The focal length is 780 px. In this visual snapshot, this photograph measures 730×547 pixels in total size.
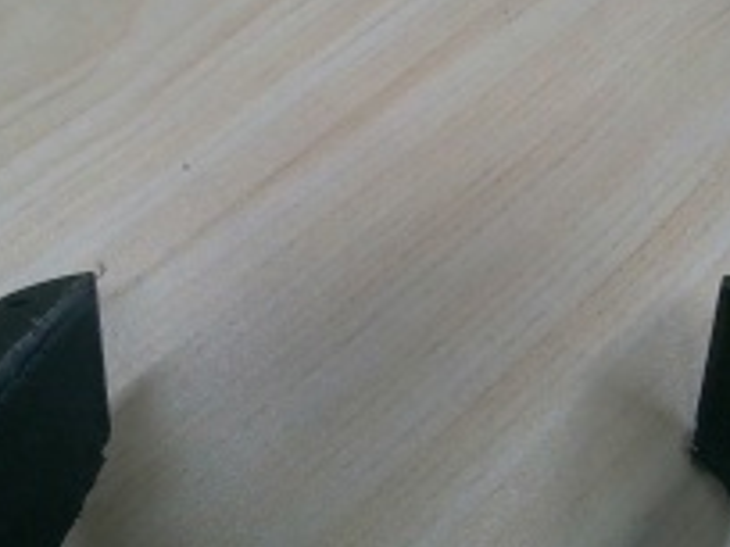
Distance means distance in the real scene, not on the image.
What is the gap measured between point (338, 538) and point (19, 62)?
10.0 cm

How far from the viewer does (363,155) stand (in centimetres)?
13.0

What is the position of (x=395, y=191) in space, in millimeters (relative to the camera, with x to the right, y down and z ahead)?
(5, -13, 127)

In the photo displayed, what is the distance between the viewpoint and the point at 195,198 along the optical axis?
0.410ft

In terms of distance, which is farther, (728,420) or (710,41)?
(710,41)

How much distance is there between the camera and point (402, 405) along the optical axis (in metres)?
0.110

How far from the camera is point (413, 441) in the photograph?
10.8 centimetres

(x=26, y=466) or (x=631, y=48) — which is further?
(x=631, y=48)

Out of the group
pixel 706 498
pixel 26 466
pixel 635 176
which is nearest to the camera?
pixel 26 466

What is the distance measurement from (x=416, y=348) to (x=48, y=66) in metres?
0.084

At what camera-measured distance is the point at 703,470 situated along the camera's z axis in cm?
10.8

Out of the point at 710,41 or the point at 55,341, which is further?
the point at 710,41

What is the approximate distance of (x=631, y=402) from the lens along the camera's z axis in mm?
112

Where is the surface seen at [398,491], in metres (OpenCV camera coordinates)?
(0.004, 0.029, 0.105)

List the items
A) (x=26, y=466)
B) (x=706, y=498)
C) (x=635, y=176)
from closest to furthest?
(x=26, y=466) < (x=706, y=498) < (x=635, y=176)

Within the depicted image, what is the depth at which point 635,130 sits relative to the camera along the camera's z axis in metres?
0.134

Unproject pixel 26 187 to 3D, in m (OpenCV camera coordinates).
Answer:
(-0.055, -0.014, 0.125)

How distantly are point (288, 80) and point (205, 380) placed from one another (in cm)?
5.7

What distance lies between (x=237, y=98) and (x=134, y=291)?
4.0cm

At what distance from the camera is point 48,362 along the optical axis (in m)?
0.077

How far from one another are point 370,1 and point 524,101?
0.036m

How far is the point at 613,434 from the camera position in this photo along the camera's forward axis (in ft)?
0.359

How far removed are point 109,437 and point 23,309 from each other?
1.19 inches
